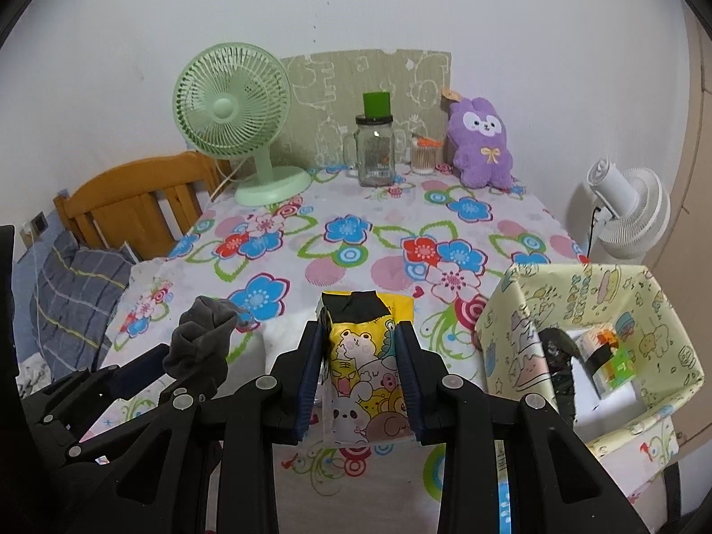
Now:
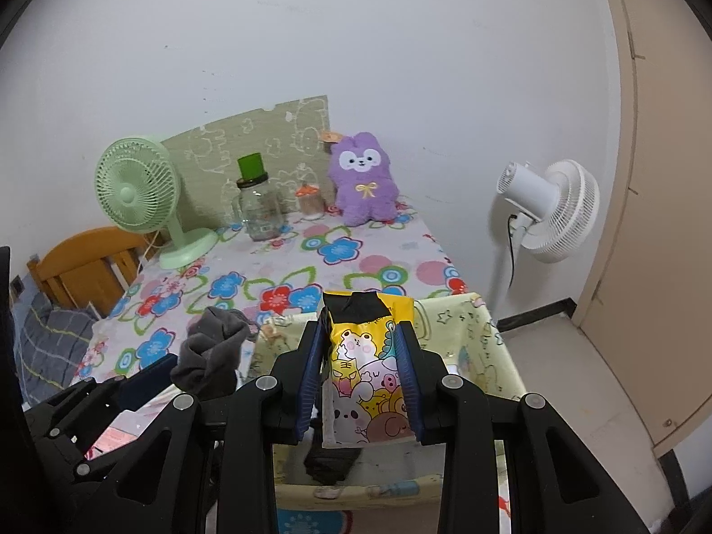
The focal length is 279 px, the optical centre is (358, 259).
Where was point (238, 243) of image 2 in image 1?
[342, 186]
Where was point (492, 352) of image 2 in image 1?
[664, 314]
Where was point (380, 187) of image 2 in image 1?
[502, 155]
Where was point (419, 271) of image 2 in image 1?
[552, 243]
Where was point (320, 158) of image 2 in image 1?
[435, 113]
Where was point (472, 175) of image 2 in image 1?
[563, 162]
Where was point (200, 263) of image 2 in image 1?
[298, 202]
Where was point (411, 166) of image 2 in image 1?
[516, 141]
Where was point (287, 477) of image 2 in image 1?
hidden
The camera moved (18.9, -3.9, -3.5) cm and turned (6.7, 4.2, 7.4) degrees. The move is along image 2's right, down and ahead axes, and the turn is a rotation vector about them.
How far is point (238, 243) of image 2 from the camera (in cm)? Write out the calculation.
Match in image 1: (342, 186)
Lens distortion: too large to triangulate
Depth by eye ≈ 60.1 cm
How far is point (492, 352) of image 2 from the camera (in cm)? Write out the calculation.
Match in image 1: (664, 314)
Lens distortion: too large to triangulate
Depth by eye ≈ 18.6 cm
